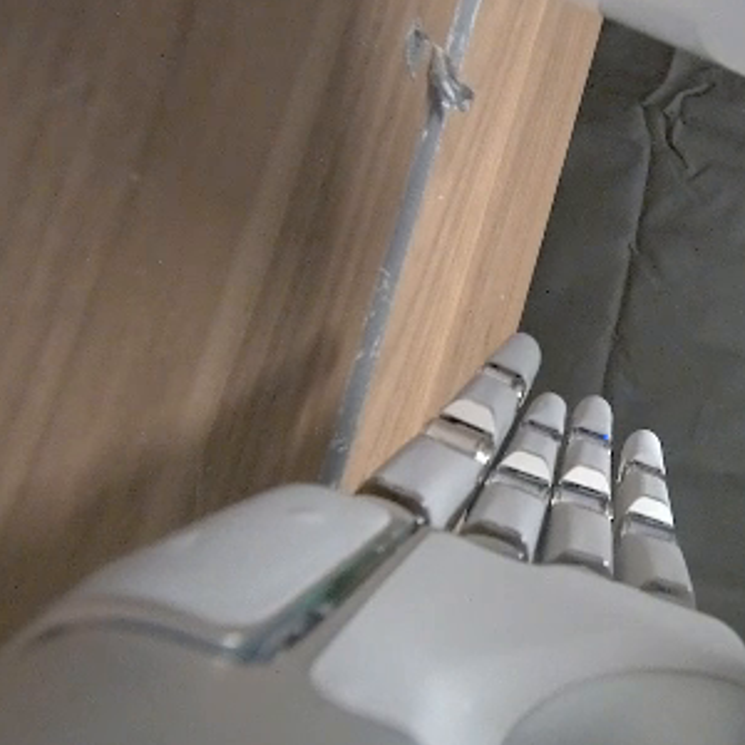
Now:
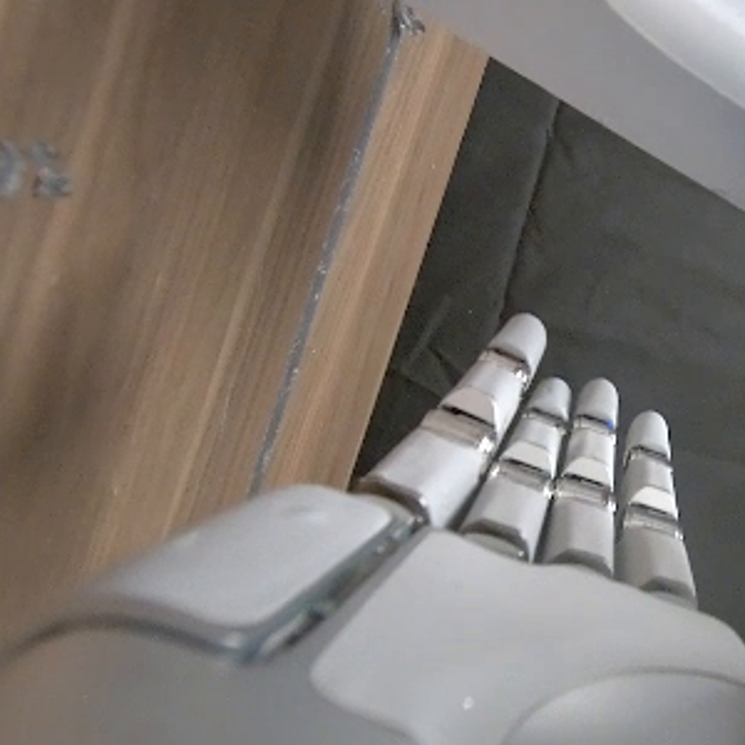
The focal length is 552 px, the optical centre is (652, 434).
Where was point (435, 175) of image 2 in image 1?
[505, 307]
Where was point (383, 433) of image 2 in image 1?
hidden
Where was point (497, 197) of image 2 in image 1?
[577, 324]
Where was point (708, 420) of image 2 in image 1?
out of view
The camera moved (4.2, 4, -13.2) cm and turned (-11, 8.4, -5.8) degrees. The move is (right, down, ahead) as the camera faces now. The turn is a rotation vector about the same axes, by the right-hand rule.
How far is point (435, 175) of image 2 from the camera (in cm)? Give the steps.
In image 1: (505, 307)
Lens distortion: small, but non-square pixels can throw off triangulation
Estimated depth: about 52.0 cm
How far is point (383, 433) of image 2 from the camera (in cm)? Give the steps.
In image 1: hidden, so can't triangulate
Estimated depth: about 60.8 cm
